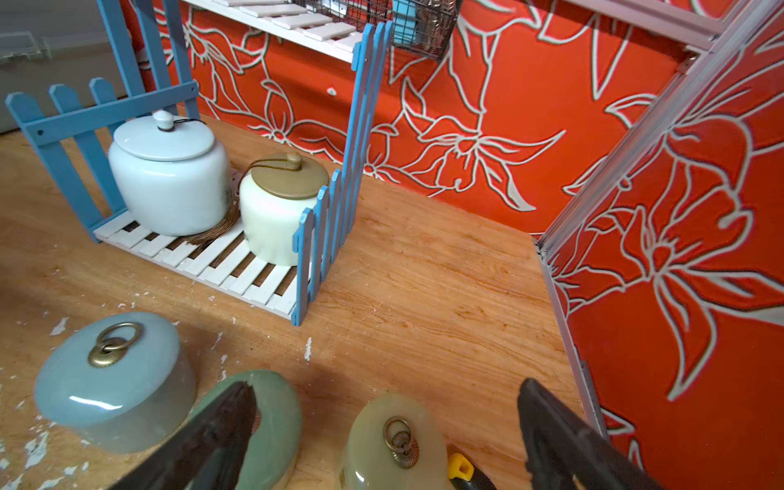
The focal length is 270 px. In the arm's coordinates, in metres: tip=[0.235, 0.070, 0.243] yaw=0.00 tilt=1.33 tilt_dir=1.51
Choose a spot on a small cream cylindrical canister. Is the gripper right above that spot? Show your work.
Small cream cylindrical canister: pixel (394, 437)
Going straight down, the gripper lands: below the picture
Error right in the picture ≈ 0.045 m
Error up in the picture ≈ 0.029 m
Picture right, in the arm's axes = (cos(yaw), sin(yaw)) = (cos(0.00), sin(0.00)) = (1.000, 0.000)
Picture up, in the arm's axes = (-sin(yaw), cos(yaw)) = (0.000, 1.000)
Move = error right · picture right + error up · picture up = 0.045 · (1.000, 0.000) + 0.029 · (0.000, 1.000) = (0.045, 0.029) m
New position = tip + move = (0.235, 0.070) + (0.045, 0.029) = (0.280, 0.099) m
Distance to move = √(0.045² + 0.029²) = 0.054 m
Lined up (within 0.02 m)? 0.054 ≥ 0.02, so no
